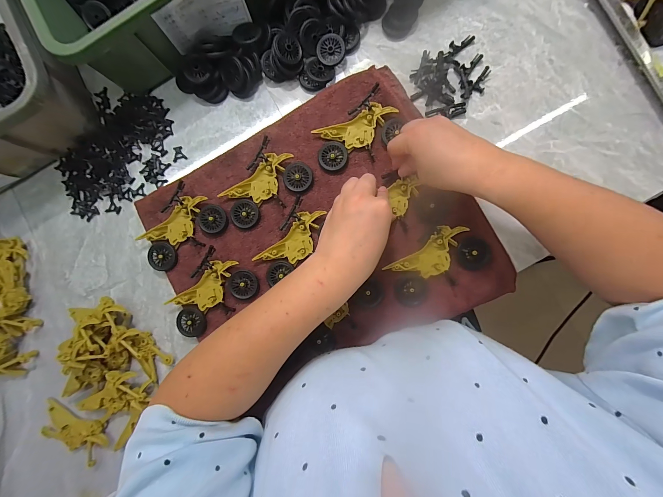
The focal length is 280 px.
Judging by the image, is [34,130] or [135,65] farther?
[135,65]

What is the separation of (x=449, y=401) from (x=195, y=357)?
0.718 ft

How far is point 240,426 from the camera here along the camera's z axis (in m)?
0.267

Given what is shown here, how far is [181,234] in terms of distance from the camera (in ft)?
1.201

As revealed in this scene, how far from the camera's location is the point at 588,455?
164 millimetres

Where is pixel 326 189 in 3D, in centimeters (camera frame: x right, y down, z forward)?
(-0.6, -7.6, 35.9)

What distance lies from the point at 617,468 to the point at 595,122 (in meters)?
0.369

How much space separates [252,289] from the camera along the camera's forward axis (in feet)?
1.153

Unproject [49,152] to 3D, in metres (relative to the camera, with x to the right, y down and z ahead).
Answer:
(-0.392, -0.134, 0.387)

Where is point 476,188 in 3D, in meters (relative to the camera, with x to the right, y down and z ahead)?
(0.130, -0.054, 0.249)

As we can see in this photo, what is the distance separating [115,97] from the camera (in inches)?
16.06

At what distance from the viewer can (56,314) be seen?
1.300ft

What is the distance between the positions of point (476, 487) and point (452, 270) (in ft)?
0.691

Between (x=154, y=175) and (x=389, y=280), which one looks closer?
(x=389, y=280)

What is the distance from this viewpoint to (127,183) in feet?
1.290

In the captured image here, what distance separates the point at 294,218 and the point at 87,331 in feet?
0.952

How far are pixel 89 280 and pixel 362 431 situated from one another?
16.42 inches

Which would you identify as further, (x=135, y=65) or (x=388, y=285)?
(x=135, y=65)

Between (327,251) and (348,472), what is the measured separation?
17.0 cm

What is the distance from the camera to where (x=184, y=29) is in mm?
345

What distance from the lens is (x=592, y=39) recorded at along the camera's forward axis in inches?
13.64
